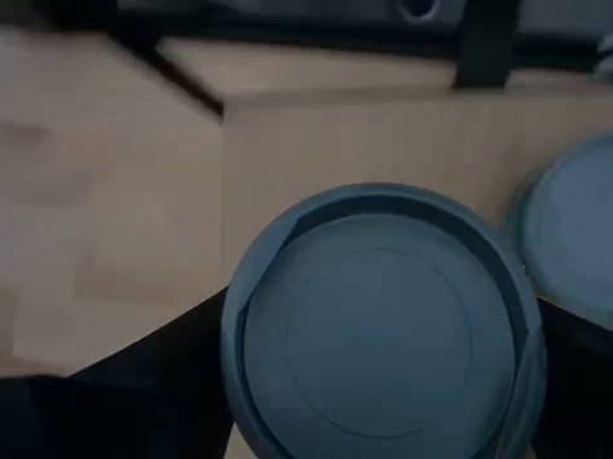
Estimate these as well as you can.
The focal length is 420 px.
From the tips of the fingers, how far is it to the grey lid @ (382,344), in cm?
2.6 centimeters in a straight line.

